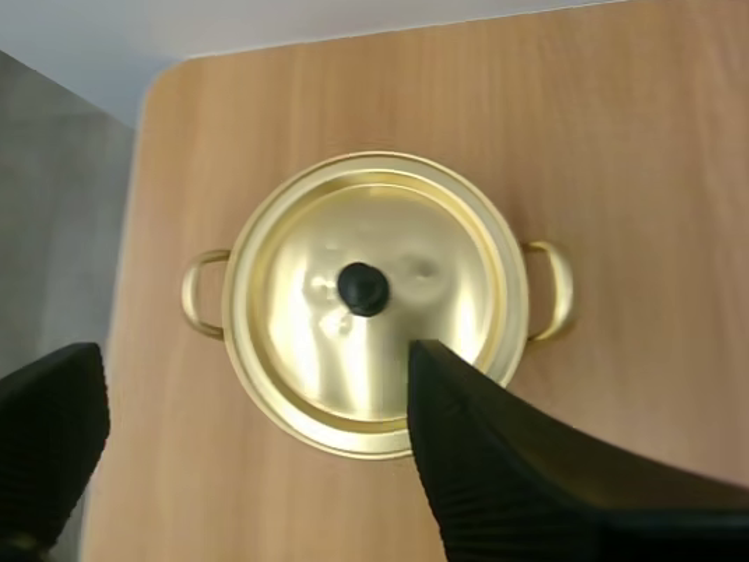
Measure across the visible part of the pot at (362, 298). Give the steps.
Real size: about 17.2 cm
Opposite edges: (255, 402), (491, 202)
Size in pixels = sqrt((491 - 255)^2 + (402 - 202)^2) = 309 px
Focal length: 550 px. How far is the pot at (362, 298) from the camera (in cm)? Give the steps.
Distance from the camera = focal length * real size / size in pixels = 550 * 17.2 / 309 = 30.6 cm
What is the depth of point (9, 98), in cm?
167.1
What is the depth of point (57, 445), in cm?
9.7
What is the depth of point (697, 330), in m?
0.311
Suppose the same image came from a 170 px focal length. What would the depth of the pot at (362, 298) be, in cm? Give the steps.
Distance from the camera = focal length * real size / size in pixels = 170 * 17.2 / 309 = 9.5 cm
